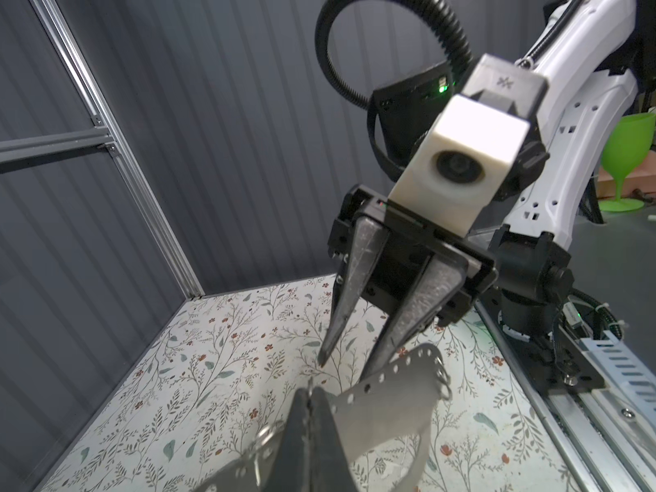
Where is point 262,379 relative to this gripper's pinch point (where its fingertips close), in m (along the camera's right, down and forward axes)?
(-0.107, 0.166, 0.378)

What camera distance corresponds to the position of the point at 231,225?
0.745 meters

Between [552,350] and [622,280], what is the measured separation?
0.688 feet

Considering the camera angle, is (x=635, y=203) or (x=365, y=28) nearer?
(x=365, y=28)

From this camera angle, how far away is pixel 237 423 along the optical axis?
41.2cm

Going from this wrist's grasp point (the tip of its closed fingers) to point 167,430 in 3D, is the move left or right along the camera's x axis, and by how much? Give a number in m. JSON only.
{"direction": "left", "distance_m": 0.254}

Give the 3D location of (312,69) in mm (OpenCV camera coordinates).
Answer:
(-34, -341, 572)

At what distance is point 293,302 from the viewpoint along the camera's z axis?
64.4 centimetres

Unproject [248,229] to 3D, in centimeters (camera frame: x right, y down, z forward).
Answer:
(-22.0, -4.1, 74.7)

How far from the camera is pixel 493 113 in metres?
0.107

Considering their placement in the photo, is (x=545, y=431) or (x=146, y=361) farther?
(x=146, y=361)

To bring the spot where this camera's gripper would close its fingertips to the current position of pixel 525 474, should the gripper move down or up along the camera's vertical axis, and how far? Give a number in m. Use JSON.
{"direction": "down", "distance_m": 0.165}

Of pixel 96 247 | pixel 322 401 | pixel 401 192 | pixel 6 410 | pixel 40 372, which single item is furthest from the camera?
pixel 96 247

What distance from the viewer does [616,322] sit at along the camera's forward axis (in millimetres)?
407

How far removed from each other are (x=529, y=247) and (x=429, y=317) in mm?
278

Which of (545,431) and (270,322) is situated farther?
(270,322)

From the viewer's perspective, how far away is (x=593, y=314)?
427 mm

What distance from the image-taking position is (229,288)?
33.16 inches

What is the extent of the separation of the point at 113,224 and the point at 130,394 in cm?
36.4

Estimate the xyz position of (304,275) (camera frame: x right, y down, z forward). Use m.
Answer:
(-0.071, 0.080, 0.792)

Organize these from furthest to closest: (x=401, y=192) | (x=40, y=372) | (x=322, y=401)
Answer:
(x=40, y=372), (x=401, y=192), (x=322, y=401)

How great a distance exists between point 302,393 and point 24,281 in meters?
0.632

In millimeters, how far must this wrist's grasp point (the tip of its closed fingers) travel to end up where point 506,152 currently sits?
112

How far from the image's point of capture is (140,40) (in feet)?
1.864

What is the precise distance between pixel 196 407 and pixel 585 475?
50.4 centimetres

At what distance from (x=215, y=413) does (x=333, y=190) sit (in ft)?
1.614

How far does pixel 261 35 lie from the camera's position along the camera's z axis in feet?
1.808
